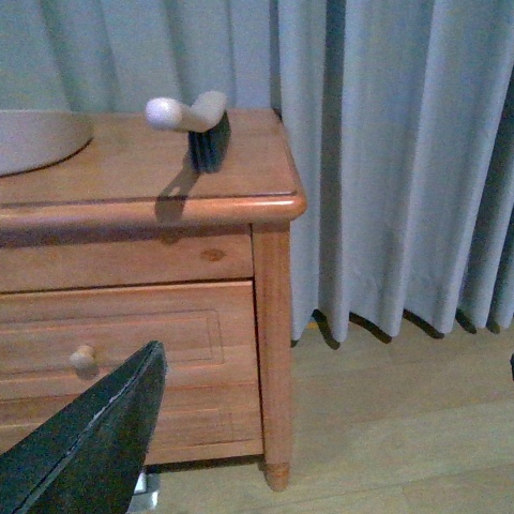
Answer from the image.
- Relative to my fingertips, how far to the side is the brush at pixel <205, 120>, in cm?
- Left 10.6cm
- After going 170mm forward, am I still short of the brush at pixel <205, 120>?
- Yes
